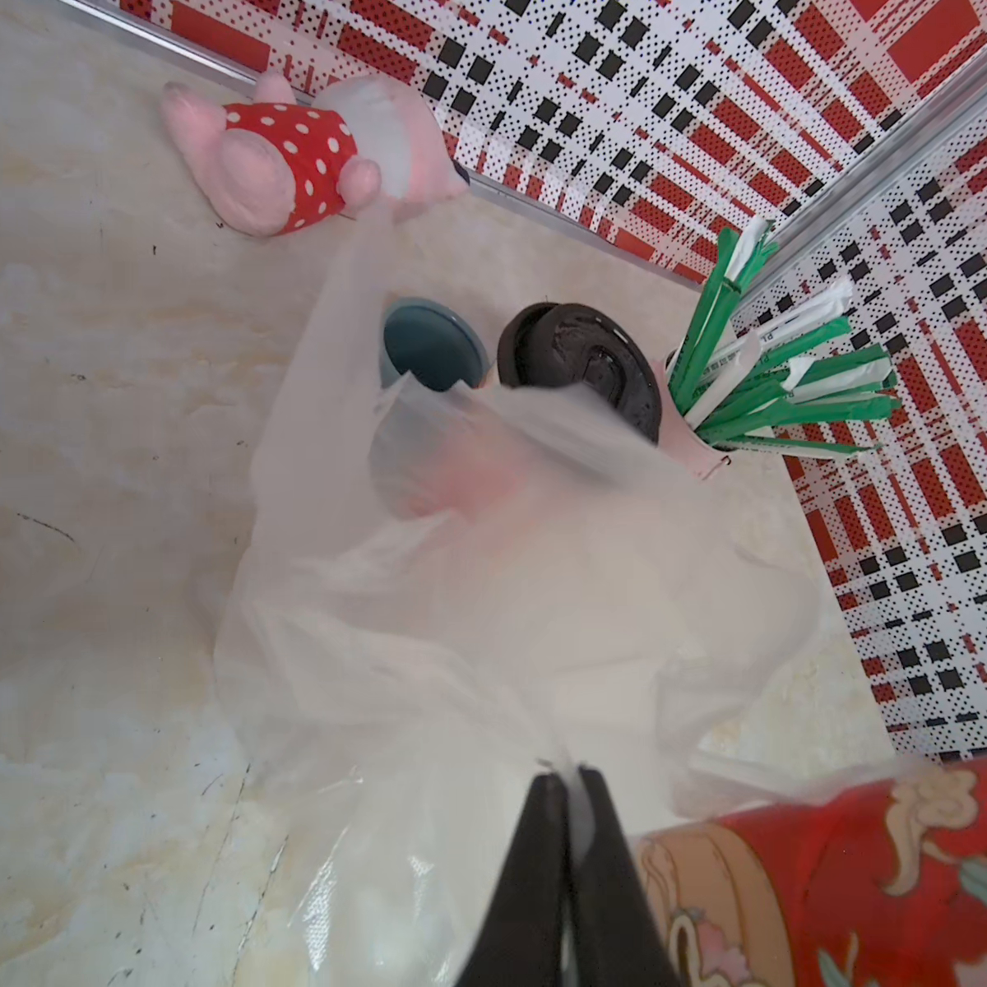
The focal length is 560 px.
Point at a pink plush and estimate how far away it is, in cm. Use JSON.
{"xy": [283, 162], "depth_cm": 32.5}
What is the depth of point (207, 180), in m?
0.342
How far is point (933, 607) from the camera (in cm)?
64.5
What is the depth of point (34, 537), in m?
0.248
